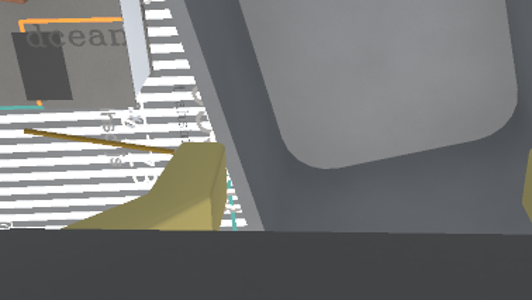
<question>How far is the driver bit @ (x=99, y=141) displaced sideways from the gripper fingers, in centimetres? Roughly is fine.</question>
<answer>Estimate: 13 centimetres to the left.</answer>
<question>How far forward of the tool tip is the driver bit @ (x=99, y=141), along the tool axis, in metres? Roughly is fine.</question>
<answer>That'd be 0.19 metres.</answer>
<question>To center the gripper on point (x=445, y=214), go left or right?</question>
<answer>Right for point (x=445, y=214).</answer>
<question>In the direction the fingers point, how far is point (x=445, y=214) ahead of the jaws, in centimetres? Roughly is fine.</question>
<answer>14 centimetres from the fingertips.</answer>
